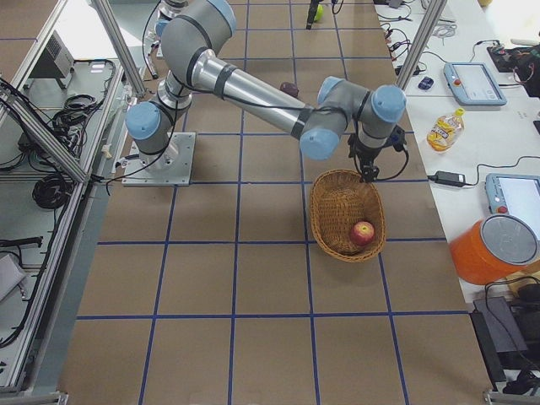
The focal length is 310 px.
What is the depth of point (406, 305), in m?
0.96
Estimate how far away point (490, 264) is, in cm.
92.3
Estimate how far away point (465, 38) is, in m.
1.74
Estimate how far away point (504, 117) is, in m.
1.45
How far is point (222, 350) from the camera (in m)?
0.90
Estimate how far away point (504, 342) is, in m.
0.90
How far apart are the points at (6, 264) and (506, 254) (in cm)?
220.2
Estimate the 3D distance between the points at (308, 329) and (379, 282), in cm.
27.4
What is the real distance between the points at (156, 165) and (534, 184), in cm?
147.5
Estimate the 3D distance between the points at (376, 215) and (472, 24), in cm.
154.5
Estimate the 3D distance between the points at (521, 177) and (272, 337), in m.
1.16
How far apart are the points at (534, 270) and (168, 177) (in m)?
1.32
